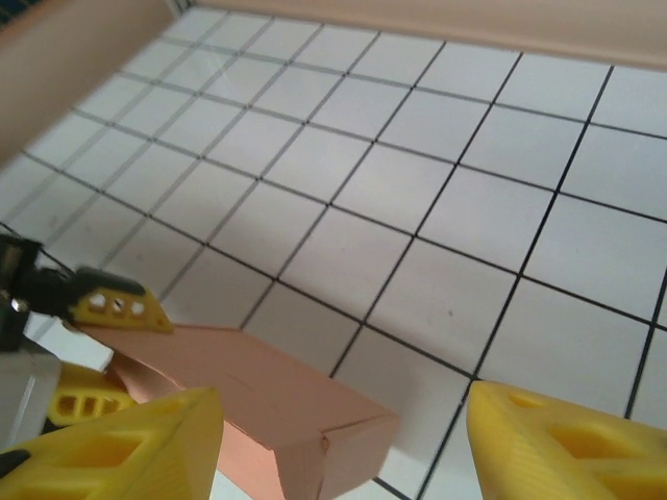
camera depth of pixel x=16, y=152: 62.8cm
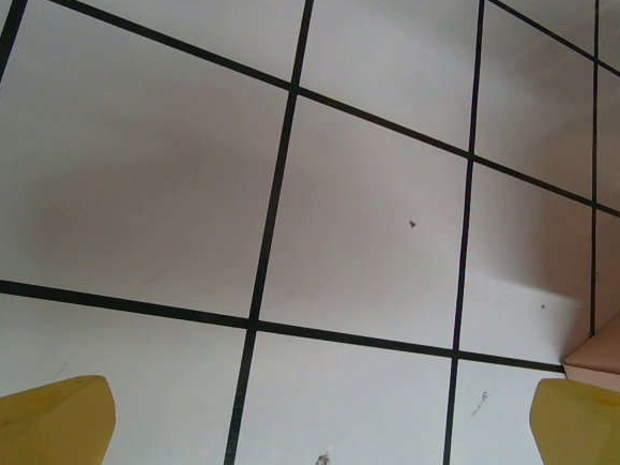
camera depth of pixel x=54, y=89: 14.5cm
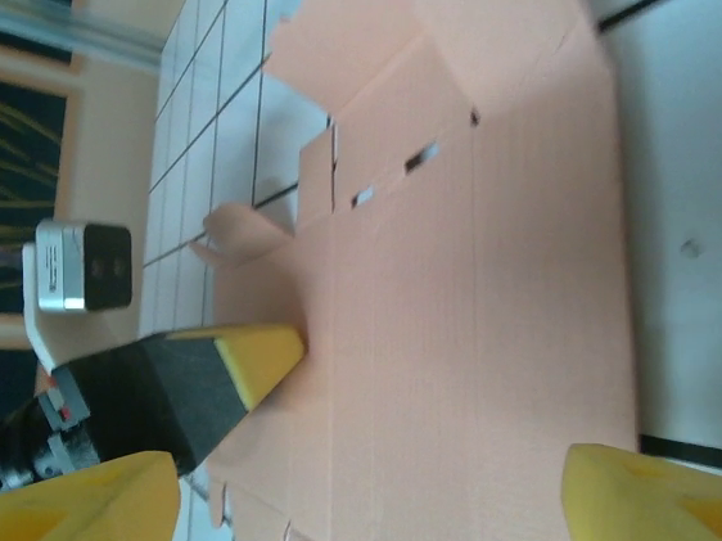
camera depth of pixel x=667, y=48: 11.4cm
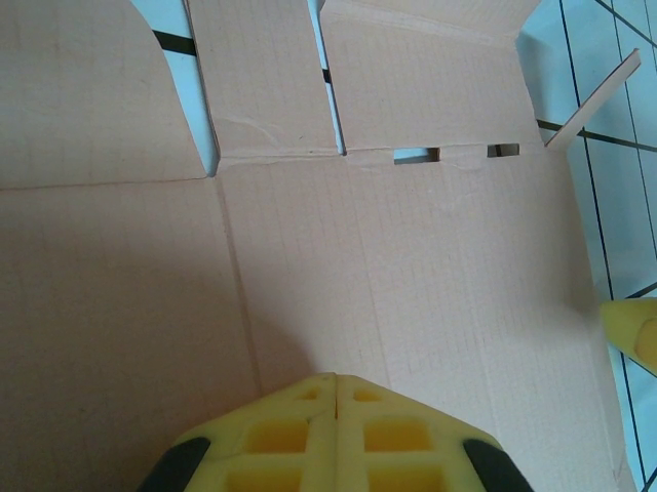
camera depth of pixel x=428, y=316: 12.6cm
